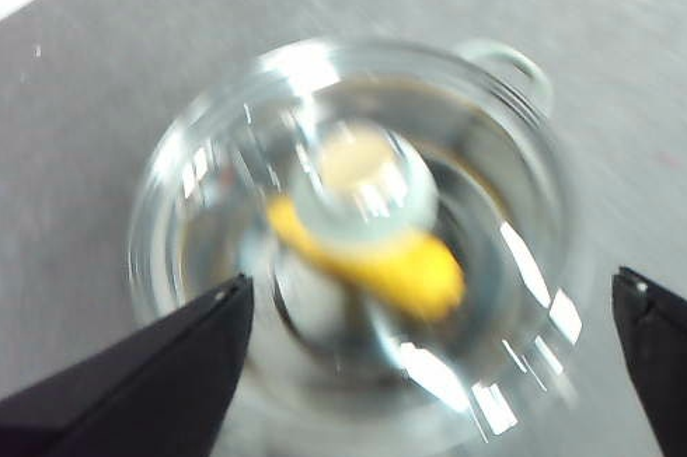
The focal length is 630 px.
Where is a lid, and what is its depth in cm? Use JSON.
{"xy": [377, 180], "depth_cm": 29.6}
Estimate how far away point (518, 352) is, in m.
0.32
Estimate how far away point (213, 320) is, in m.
0.11
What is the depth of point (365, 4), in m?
0.59
